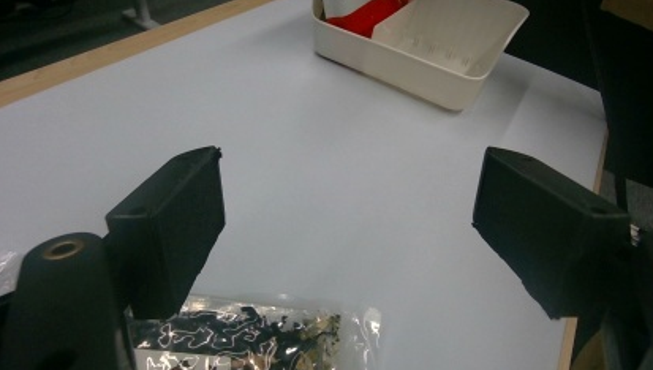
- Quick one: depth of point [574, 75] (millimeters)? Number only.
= 533
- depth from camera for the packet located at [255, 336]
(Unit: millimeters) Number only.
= 204
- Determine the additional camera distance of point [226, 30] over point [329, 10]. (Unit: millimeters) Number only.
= 72
